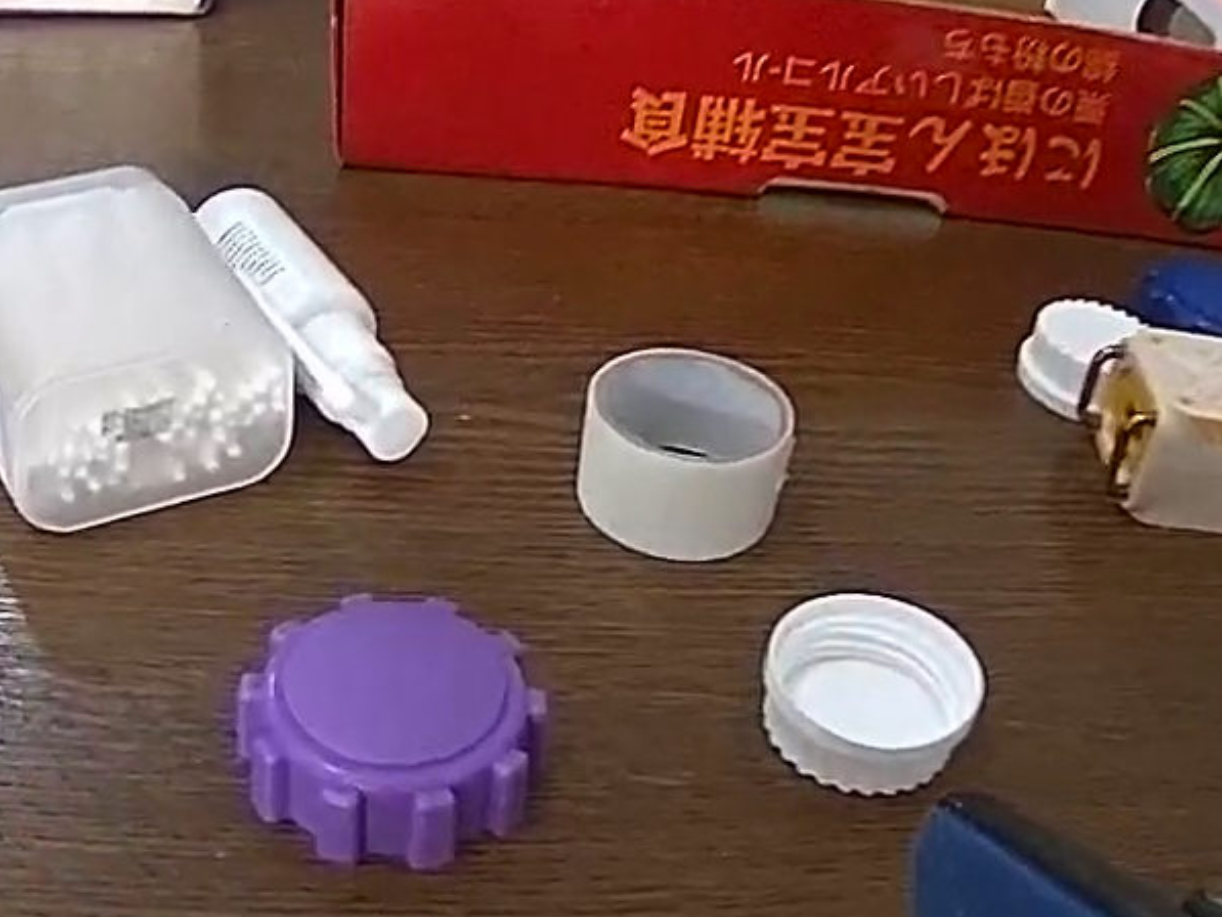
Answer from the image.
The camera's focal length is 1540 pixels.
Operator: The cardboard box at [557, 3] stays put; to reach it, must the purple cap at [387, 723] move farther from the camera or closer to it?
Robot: farther
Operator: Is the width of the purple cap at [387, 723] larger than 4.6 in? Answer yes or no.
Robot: no
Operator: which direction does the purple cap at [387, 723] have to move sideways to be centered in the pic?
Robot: right
